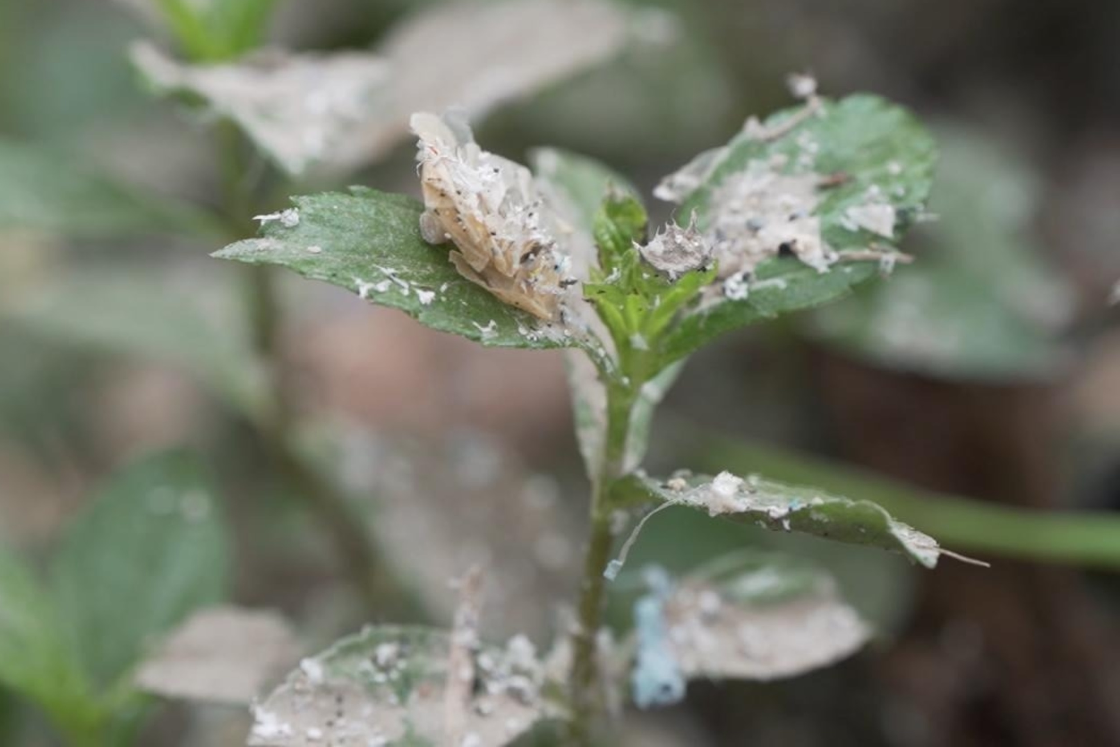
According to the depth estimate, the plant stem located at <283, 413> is 20.4 centimeters from the camera.
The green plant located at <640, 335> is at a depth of 14.5 centimeters.
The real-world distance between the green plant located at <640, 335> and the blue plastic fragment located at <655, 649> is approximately 2.6 centimeters.
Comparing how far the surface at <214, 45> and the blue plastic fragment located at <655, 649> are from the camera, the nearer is the blue plastic fragment located at <655, 649>.
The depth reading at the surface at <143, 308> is 22.6 centimeters.
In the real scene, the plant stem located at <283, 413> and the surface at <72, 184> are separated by 3.0 centimeters, point to point.
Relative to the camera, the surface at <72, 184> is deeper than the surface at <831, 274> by 4.4 centimeters.
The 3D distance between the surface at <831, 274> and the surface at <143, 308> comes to 9.7 centimeters.
